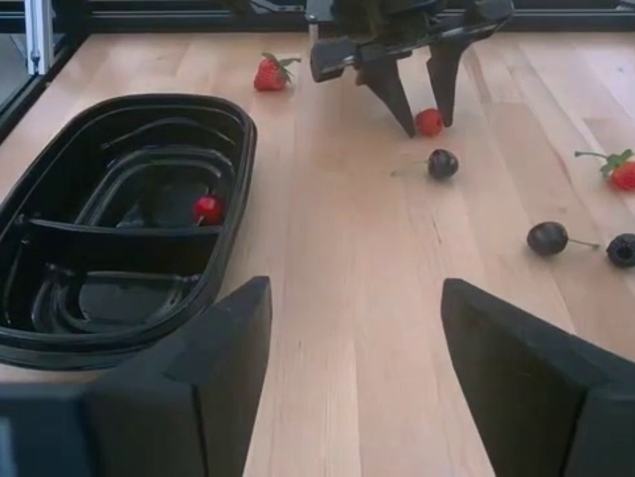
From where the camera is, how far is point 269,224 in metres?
0.337

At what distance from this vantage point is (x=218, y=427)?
0.248ft

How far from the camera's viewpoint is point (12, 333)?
0.706ft

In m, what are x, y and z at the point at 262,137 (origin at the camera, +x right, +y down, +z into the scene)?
(-0.053, -0.098, 0.414)

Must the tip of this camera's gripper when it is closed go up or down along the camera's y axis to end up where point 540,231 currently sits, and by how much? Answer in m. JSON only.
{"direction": "up", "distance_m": 0.024}

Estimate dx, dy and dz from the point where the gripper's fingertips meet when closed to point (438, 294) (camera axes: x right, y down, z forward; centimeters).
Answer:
(7.3, 2.0, 18.4)

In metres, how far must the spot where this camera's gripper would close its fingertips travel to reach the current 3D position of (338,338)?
0.169

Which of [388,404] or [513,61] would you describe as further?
[513,61]

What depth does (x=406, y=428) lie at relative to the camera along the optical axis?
23.5 centimetres

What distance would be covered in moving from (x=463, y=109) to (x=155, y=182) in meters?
0.311

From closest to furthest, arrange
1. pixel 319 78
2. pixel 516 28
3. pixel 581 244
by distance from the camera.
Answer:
pixel 581 244
pixel 319 78
pixel 516 28

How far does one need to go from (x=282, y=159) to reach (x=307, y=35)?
0.847ft

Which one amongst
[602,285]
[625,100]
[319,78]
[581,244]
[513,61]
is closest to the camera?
[602,285]

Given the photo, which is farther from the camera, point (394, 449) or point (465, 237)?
point (465, 237)

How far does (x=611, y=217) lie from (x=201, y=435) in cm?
37.5

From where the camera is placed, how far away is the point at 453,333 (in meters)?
0.097

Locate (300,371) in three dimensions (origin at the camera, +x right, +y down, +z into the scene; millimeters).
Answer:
(-10, 80, 258)

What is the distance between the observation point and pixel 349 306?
0.288 metres

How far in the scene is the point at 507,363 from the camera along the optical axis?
2.95 inches

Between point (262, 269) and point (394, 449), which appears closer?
point (394, 449)

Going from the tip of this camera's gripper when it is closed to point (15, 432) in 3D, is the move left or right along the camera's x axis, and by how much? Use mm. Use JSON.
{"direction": "left", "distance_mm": 35}

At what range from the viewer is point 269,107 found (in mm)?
448

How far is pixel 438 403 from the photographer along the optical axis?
9.63 inches

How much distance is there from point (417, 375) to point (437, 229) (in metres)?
0.122

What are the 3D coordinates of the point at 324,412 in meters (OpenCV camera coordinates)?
(0.004, 0.098, 0.242)

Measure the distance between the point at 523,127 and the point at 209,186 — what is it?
305 mm

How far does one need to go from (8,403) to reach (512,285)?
1.013 ft
